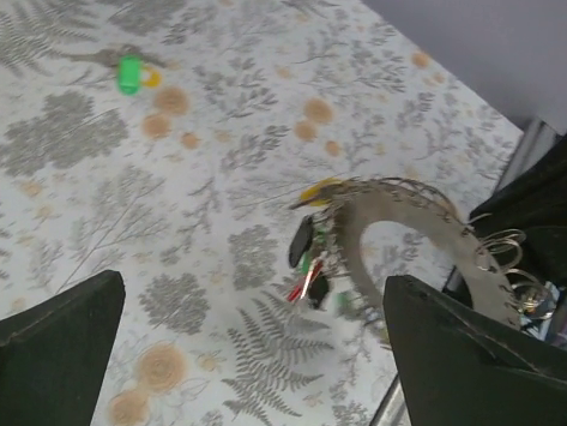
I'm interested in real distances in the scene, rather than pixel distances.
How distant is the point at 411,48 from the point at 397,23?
80mm

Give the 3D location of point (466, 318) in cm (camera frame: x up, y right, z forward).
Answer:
(-2.3, 4.0, 10.3)

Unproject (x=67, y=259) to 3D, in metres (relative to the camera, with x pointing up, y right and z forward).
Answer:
(-0.041, -0.190, 0.400)

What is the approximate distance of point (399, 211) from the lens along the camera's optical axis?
245 mm

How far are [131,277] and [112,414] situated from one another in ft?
0.38

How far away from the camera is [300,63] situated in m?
0.62

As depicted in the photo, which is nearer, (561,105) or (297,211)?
(297,211)

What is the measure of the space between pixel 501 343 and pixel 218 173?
1.401ft

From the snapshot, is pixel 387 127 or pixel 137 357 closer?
pixel 137 357

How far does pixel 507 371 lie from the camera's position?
78 millimetres

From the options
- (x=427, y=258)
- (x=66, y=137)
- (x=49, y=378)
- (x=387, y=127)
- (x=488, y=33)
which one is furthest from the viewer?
(x=488, y=33)

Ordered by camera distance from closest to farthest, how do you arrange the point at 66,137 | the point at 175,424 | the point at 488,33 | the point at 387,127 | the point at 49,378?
1. the point at 49,378
2. the point at 175,424
3. the point at 66,137
4. the point at 387,127
5. the point at 488,33

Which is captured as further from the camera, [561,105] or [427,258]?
[561,105]

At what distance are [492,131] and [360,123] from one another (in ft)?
0.73

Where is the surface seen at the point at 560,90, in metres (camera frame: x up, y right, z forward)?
(0.181, 0.410, 0.707)

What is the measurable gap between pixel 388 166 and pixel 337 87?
0.420ft

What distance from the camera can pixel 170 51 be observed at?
550 millimetres

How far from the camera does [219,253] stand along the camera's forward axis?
0.45 m

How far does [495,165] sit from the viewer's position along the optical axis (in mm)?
661

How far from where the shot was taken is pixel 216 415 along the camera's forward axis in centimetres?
38.6

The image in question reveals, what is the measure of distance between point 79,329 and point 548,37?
0.75 m

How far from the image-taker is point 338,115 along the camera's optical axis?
597 mm

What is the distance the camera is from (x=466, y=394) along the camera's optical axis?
3.65 inches
